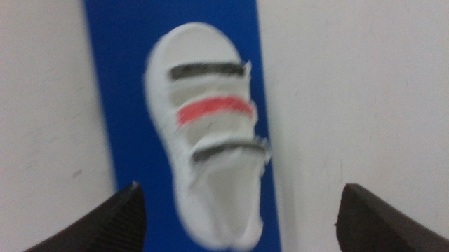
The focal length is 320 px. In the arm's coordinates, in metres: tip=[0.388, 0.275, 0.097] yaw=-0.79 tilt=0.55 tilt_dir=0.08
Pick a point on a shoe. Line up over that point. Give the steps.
Shoe: at (210, 154)
Going straight down, the gripper lands at: (199, 193)
Gap right in the image ≈ 0.004 m
Gap up in the image ≈ 0.021 m
Image right, in the arm's axes = (cos(yaw), sin(yaw)) = (cos(-0.79), sin(-0.79)) = (0.704, -0.710)
Image up, in the arm's axes = (-sin(yaw), cos(yaw)) = (0.710, 0.704)
Move = gap right * image right + gap up * image up = 0.004 * (0.704, -0.710) + 0.021 * (0.710, 0.704) = (0.018, 0.012) m
Target = tip + move = (0.388, 0.275) + (0.018, 0.012) = (0.406, 0.287) m
Distance to move = sqrt(0.018^2 + 0.012^2) = 0.022 m
Already lined up (within 0.02 m)? 0.022 >= 0.02, so no
